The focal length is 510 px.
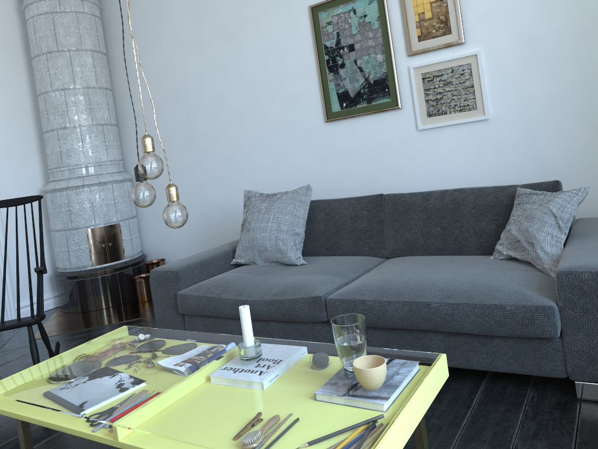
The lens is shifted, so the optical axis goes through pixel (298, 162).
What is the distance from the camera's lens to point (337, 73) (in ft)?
11.5

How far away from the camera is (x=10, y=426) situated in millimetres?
2306

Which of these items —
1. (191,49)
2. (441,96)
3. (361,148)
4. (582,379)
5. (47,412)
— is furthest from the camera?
(191,49)

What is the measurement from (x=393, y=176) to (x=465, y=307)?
1441 millimetres

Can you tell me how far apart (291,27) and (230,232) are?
1.67 metres

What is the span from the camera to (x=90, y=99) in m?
4.30

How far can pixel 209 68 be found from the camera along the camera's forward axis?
4.11 m

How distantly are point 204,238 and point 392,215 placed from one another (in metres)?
1.91

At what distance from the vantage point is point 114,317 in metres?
3.89

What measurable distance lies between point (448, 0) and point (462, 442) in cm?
237

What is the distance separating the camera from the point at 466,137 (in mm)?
3099

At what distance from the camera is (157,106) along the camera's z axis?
14.6 feet

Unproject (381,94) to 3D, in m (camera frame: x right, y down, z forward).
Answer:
(0.54, -0.45, 3.36)

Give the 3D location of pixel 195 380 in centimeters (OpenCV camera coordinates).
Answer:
(-197, 414, 983)

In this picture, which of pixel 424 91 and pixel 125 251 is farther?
pixel 125 251

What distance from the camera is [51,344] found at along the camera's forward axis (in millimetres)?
3447

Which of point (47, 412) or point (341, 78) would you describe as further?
point (341, 78)

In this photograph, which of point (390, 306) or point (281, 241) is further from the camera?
point (281, 241)

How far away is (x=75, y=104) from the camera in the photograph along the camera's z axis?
423cm

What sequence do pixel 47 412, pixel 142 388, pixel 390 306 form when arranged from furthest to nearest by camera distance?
pixel 142 388
pixel 390 306
pixel 47 412

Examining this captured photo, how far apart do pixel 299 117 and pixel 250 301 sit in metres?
1.54

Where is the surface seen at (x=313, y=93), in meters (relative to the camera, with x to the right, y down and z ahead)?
(0.10, -0.49, 3.63)

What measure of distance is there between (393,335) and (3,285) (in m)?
2.28
